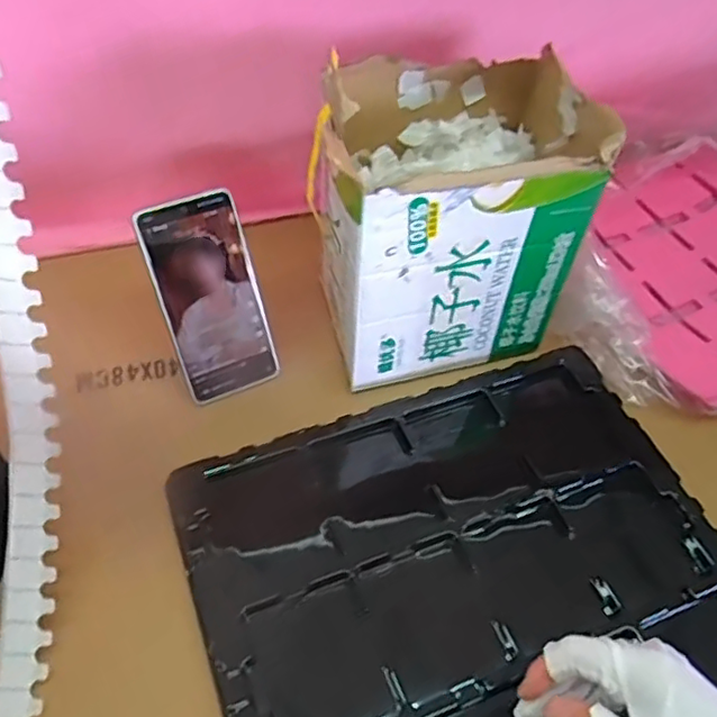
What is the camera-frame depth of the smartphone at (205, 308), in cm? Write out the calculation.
Edges: (178, 200), (243, 390)
True span across the line of sight ≈ 16.2 cm
Span in pixels = √((243 - 178)² + (390 - 200)²) = 201 px
Focal length ≈ 670 px
Depth = focal length × true span / span in pixels = 670 × 16.2 / 201 = 54.0 cm
